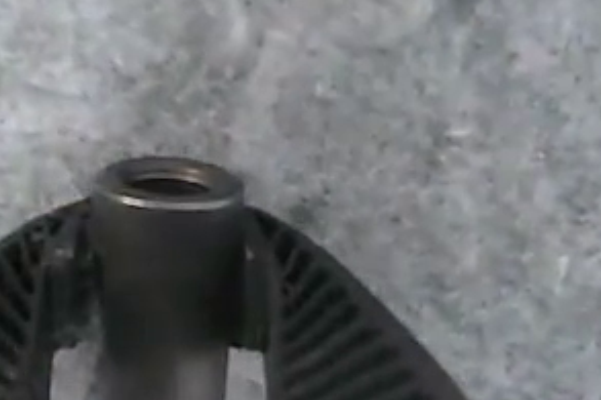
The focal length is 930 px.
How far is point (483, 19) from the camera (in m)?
0.130
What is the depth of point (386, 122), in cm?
13.1
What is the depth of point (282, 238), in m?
0.118
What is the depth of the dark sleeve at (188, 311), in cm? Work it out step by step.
Physical size ≈ 1.9 cm
Endpoints: (96, 311), (246, 312)
Size in pixels = √((246 - 96)² + (312 - 311)²) = 150 px
Depth = focal length · physical size / size in pixels = 930 · 1.9 / 150 = 11.8 cm
